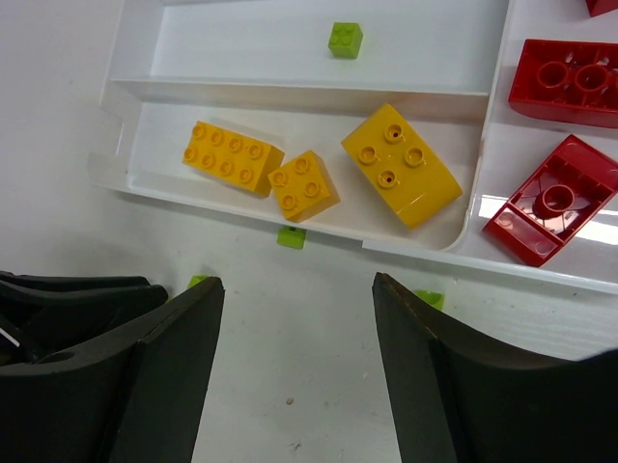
If a tracker's offset is estimated x minus true x (rightward positive), and it put the estimate on the small lime brick at (291, 236) when the truth was the yellow brick at (402, 168), is the offset negative or positive?
Answer: negative
To back away from the yellow brick at (402, 168), should the gripper move toward the right or left side of the image?
Answer: left
